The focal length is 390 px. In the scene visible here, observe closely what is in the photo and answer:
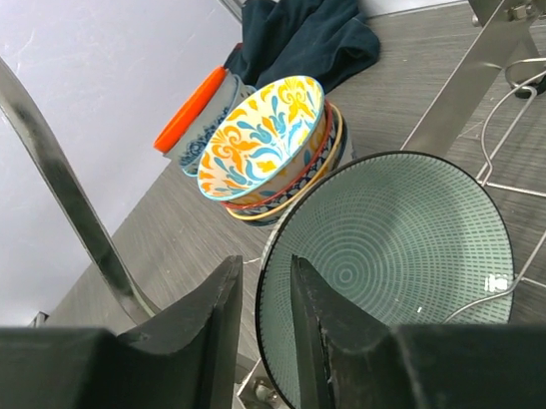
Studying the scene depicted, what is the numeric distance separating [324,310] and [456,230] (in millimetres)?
110

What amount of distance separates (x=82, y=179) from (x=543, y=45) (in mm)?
719

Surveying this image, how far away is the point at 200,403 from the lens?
65mm

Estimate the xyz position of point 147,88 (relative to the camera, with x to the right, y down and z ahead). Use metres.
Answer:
(-0.237, -0.219, 0.742)

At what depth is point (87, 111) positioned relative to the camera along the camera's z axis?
0.711 meters

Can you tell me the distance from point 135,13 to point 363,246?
69.4cm

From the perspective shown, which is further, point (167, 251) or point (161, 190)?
point (161, 190)

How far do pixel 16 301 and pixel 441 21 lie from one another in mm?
844

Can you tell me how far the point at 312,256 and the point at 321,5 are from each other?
460mm

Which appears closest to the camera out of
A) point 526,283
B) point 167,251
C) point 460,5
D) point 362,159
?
point 362,159

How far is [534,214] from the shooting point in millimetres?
221

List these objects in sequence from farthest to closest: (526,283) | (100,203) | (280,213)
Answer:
(100,203), (280,213), (526,283)

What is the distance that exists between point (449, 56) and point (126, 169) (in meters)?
0.608

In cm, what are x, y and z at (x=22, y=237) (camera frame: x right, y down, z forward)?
(-46.9, 6.3, 72.3)

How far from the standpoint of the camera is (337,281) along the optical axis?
179 millimetres

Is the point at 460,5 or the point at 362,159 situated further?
the point at 460,5

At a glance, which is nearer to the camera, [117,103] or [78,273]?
[117,103]

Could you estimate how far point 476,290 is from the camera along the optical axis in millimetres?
172

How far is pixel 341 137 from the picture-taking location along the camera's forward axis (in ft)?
0.951

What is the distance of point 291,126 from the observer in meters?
0.346

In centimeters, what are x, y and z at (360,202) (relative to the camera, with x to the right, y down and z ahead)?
(3.7, -0.1, 16.4)

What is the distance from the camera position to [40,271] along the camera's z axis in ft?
2.469

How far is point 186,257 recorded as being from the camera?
48.4 cm
